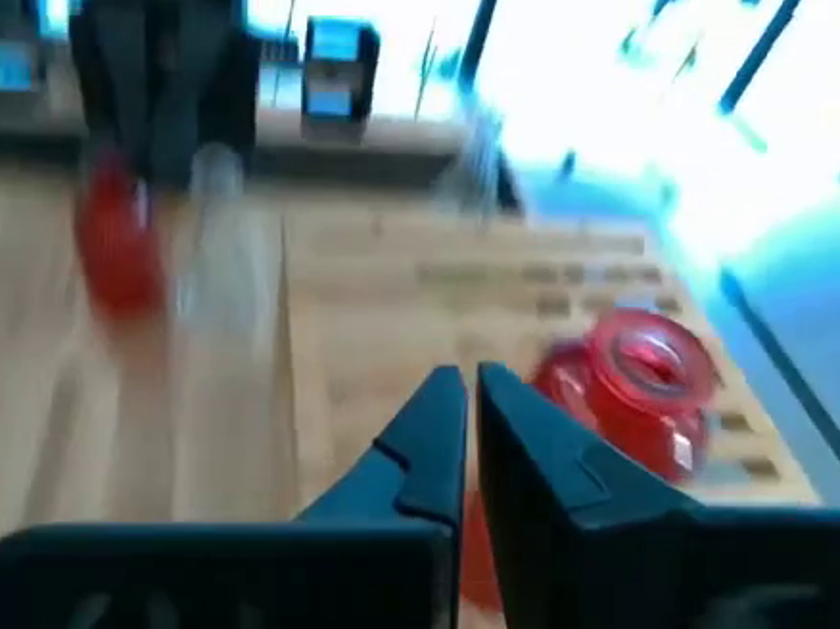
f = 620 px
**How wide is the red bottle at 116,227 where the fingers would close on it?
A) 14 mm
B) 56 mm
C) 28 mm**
B

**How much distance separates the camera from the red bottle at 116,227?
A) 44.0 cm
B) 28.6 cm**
A

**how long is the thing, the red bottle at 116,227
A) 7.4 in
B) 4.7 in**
B

